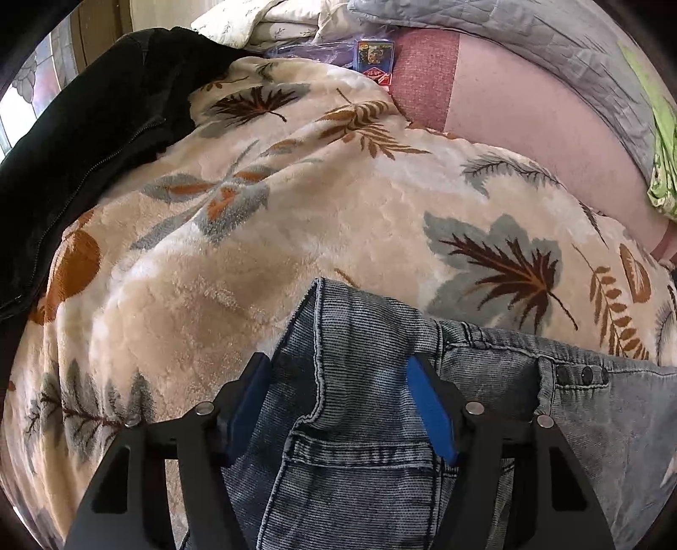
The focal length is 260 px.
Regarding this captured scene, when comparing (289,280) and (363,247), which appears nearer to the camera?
(289,280)

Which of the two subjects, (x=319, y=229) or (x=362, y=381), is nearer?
(x=362, y=381)

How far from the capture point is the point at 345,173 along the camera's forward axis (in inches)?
7.63

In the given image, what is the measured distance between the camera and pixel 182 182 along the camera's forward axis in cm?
17.8

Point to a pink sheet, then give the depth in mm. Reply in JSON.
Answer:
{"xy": [529, 127], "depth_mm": 249}

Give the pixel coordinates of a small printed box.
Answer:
(373,61)

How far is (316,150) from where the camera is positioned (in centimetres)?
19.7

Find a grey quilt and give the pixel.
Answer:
(529, 37)

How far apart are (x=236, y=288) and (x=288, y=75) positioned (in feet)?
1.095

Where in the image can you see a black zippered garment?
[97,138]

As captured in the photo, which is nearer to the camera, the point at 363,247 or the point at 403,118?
the point at 363,247

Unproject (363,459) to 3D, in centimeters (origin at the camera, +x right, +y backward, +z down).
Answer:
(1.1, -9.3, 7.1)

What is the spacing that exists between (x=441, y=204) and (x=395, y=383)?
0.498 ft

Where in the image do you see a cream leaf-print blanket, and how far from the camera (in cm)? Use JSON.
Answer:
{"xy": [296, 211], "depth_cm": 15.8}

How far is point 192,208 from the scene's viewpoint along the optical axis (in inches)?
6.67

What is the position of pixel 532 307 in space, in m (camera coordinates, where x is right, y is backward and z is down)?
(0.140, -0.148, 0.012)

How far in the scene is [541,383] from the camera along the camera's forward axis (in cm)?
10.5

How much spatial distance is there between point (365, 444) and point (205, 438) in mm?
67

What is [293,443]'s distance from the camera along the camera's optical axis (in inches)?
3.80

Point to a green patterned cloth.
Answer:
(664, 169)

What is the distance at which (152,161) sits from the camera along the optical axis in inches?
7.84

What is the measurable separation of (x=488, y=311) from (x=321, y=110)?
0.263 metres

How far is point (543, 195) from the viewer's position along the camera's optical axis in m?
0.225
